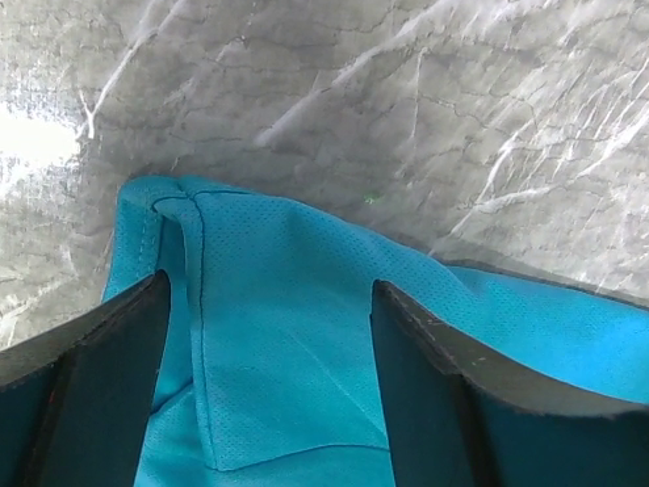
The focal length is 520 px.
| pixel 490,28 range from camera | 6.1 in. |
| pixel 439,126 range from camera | 6.6 in. |
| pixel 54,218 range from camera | 5.9 in. |
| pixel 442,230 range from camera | 7.4 in. |
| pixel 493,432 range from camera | 2.5 in. |
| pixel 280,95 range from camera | 5.9 in. |
